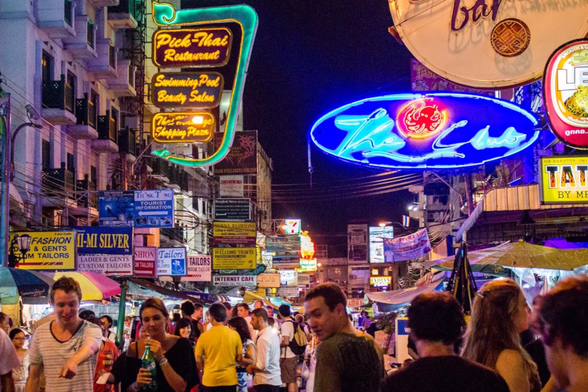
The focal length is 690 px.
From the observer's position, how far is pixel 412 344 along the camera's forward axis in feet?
30.8

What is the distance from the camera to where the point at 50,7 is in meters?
27.5

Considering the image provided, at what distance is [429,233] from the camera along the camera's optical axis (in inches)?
1896

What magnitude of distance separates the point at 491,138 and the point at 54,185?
19.7m

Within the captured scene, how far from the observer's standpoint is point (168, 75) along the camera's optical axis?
23.0 m

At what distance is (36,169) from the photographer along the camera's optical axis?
26641 mm

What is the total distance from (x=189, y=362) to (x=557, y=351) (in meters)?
3.59

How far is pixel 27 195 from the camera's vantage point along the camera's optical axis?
26.3m

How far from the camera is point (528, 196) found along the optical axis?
14.1 meters

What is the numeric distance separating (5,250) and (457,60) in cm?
1225

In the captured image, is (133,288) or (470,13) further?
(133,288)

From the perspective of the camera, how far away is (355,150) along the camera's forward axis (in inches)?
483

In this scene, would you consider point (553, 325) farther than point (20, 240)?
No

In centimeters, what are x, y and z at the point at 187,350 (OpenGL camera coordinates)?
(-87, -127, -568)

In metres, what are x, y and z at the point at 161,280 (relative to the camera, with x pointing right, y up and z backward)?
(-8.20, -5.22, -42.91)

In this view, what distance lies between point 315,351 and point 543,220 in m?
11.9

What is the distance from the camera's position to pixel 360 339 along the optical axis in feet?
16.0

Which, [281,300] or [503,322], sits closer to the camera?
[503,322]

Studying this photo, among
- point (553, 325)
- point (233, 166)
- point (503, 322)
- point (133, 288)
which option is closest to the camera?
point (553, 325)

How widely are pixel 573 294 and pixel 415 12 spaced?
8876mm

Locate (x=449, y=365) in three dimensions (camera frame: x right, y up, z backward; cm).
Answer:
(73, -80, -326)

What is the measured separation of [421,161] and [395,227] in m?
56.1

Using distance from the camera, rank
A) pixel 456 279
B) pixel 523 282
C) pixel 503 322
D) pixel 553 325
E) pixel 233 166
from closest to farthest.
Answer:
1. pixel 553 325
2. pixel 503 322
3. pixel 456 279
4. pixel 523 282
5. pixel 233 166
